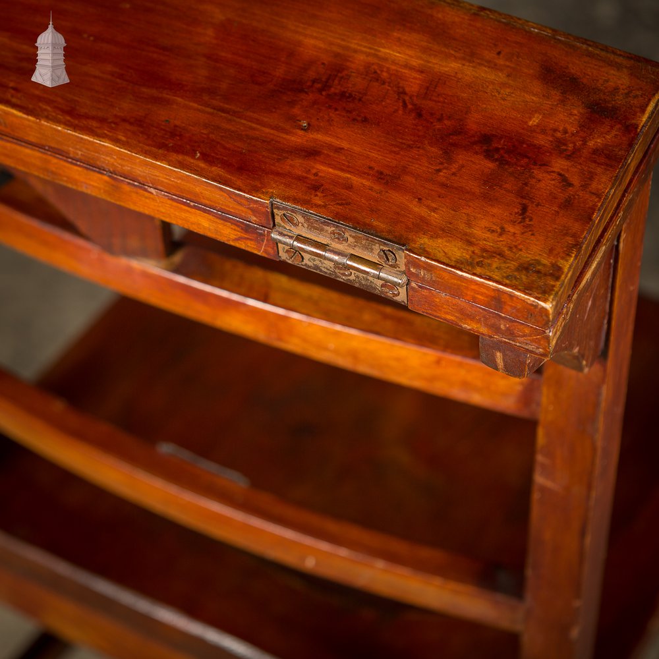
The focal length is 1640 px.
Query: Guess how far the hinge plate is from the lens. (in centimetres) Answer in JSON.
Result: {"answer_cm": 55.4}
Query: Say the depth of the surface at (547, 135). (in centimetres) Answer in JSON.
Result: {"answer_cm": 56.1}
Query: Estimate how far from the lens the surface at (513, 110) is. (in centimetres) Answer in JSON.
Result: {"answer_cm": 56.9}
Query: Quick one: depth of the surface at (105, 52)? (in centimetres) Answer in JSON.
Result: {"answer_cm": 59.7}
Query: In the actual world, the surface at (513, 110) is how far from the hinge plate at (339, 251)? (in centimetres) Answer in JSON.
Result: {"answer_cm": 8.0}
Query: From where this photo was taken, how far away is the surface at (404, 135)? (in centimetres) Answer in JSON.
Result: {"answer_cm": 56.5}
